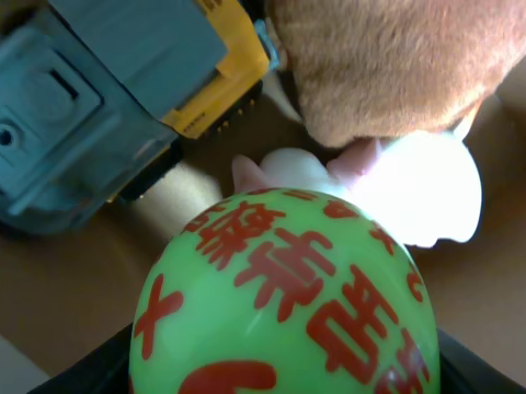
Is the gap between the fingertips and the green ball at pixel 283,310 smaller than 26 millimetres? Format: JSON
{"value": false}

